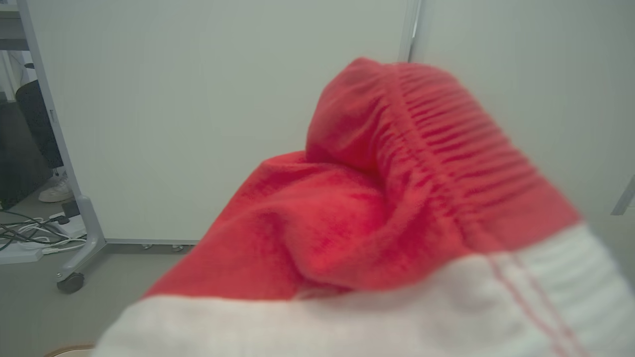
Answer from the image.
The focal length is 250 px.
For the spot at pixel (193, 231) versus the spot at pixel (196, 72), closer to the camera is the spot at pixel (196, 72).
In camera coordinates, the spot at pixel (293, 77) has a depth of 26.9 inches.
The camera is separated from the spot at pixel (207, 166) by 29.7 inches.
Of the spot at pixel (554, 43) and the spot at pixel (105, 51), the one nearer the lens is the spot at pixel (105, 51).
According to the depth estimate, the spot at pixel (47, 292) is 26.4 inches from the camera.
